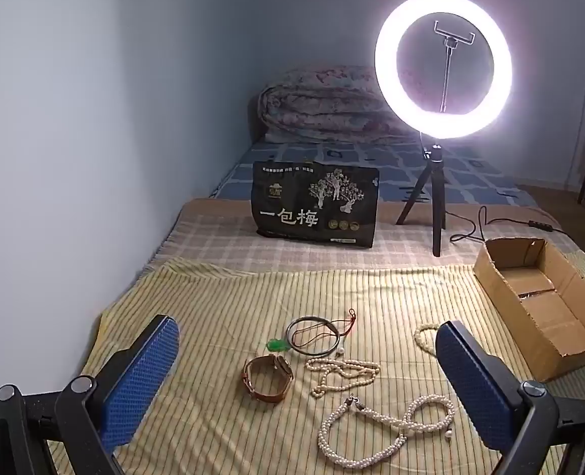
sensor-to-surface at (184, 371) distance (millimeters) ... 347
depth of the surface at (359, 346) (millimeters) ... 380
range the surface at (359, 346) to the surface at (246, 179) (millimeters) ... 696
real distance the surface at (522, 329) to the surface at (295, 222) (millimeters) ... 429
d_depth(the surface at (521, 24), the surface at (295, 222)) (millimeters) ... 589
